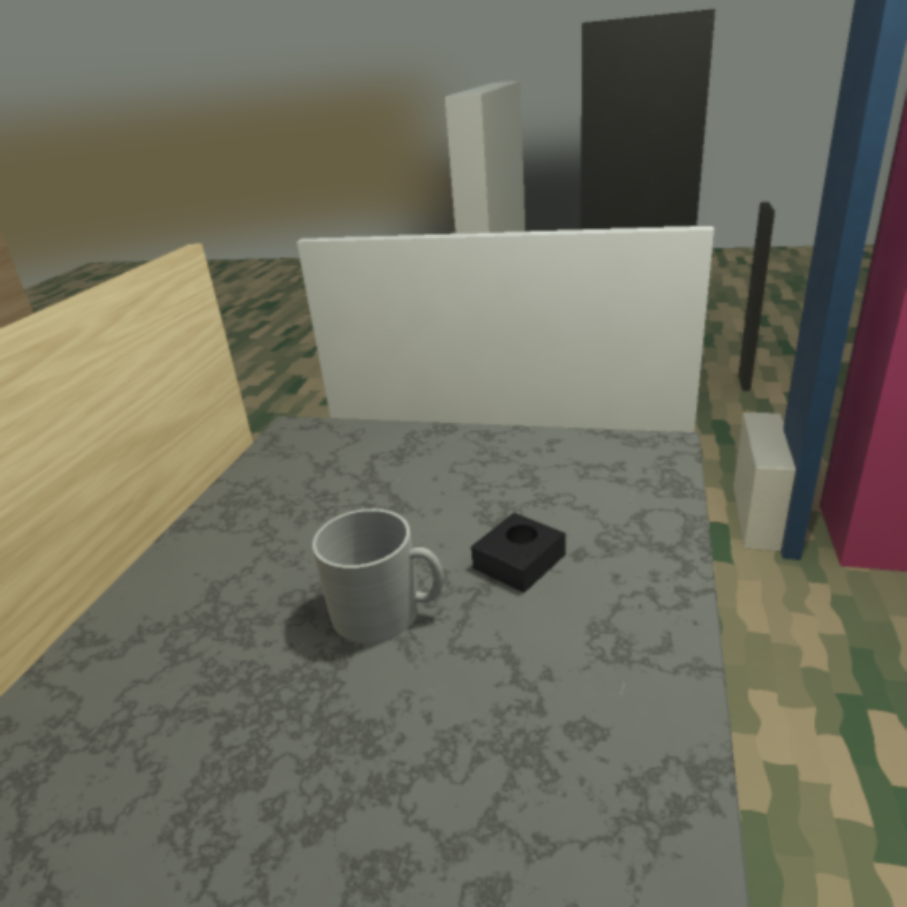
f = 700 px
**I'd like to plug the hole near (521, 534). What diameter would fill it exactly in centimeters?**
3.4

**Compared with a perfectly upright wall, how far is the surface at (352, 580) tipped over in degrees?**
0

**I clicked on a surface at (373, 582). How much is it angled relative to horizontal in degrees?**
90

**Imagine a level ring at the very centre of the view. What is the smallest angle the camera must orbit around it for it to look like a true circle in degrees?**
60

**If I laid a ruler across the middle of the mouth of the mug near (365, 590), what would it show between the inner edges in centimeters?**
8.6

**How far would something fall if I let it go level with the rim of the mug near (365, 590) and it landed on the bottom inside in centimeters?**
8.9

